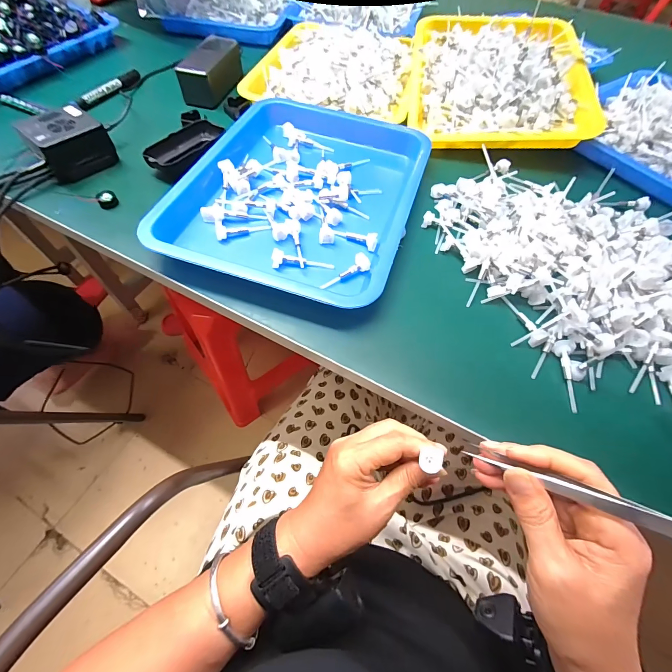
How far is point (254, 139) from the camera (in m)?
0.399
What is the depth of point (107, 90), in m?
0.535
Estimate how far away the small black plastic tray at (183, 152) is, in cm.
45.3
